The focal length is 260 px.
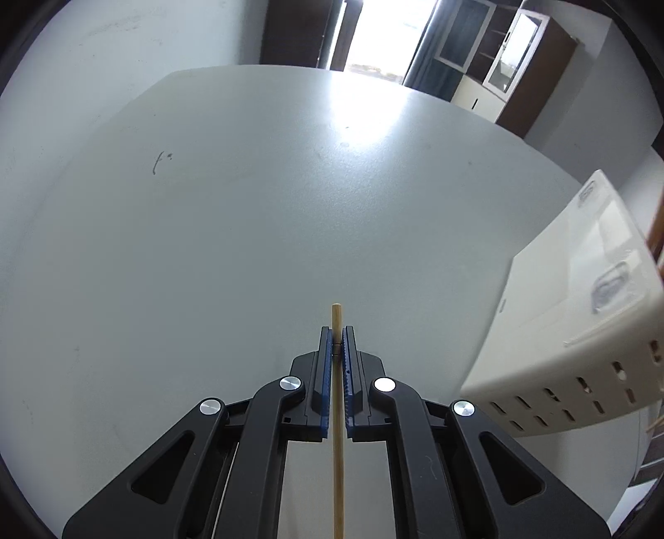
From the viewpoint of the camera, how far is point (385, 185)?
0.27 metres

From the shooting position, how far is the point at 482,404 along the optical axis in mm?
138

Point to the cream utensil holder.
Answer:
[581,331]

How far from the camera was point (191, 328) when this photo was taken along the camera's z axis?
14.7cm

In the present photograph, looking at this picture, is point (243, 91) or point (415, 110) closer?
point (243, 91)

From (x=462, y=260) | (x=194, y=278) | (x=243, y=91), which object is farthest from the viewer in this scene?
(x=243, y=91)

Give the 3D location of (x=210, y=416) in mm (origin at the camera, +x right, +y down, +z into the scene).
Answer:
(-36, 40, 57)

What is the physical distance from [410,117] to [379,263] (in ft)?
1.20

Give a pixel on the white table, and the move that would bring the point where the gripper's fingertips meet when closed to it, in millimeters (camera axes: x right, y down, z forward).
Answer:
(207,248), offset (-100, -55, 50)

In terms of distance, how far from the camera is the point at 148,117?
0.890ft

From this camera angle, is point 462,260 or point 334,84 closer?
point 462,260

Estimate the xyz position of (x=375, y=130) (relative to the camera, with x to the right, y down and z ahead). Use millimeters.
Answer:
(59, -214, 337)

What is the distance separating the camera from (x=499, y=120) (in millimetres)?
1521

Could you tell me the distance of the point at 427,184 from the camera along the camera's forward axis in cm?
28.7

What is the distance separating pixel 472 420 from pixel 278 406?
0.06 metres

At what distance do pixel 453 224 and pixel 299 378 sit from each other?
0.24 meters

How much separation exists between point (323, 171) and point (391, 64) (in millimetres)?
3038

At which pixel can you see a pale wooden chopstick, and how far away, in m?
[338,447], 0.102 m

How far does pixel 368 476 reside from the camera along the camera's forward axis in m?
0.12

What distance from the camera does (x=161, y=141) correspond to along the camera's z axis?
9.48 inches
